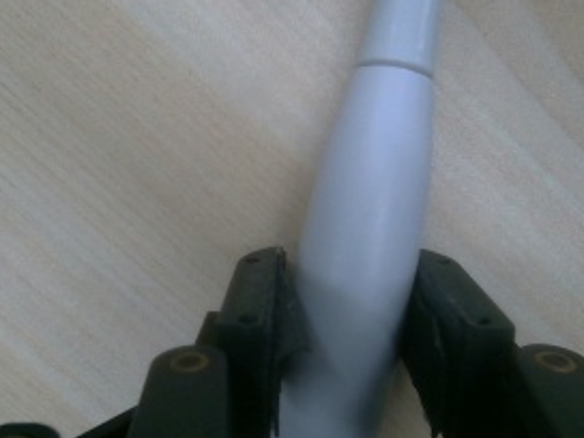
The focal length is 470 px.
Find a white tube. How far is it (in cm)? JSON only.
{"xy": [368, 205], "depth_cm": 8.2}
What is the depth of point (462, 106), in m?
0.111
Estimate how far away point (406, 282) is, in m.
0.086
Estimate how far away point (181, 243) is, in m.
0.116
